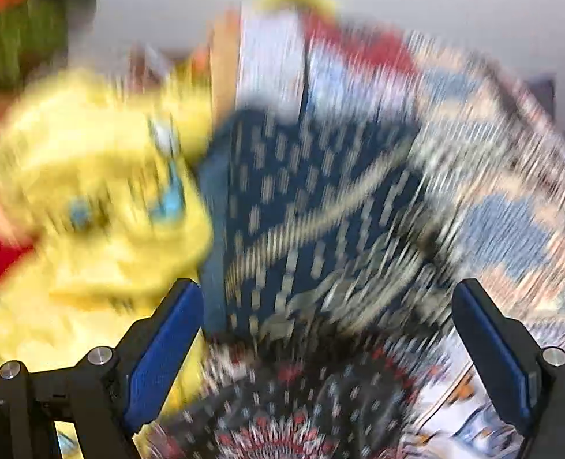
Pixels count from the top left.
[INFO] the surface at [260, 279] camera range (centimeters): 28
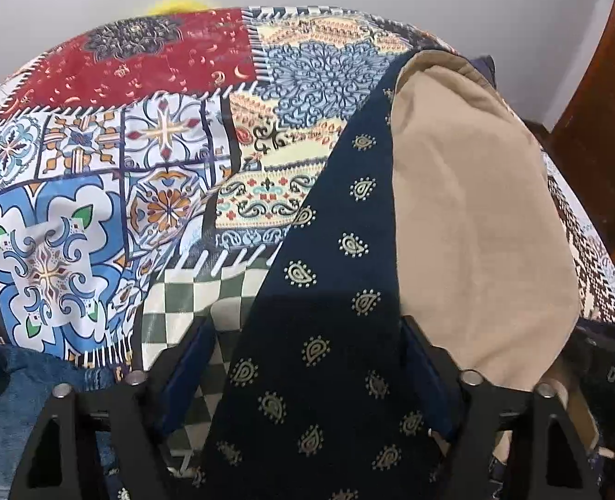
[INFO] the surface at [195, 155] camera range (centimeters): 17
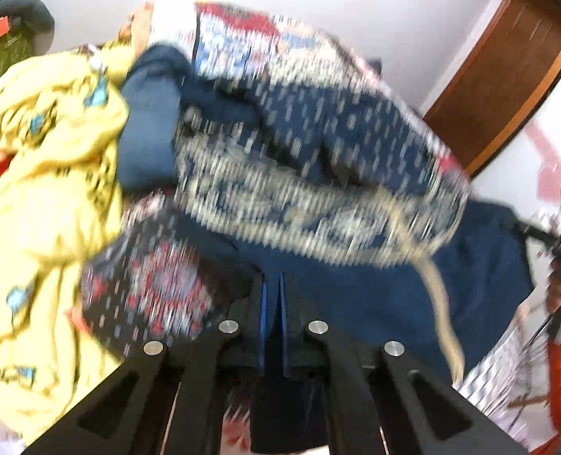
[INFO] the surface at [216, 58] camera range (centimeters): 40
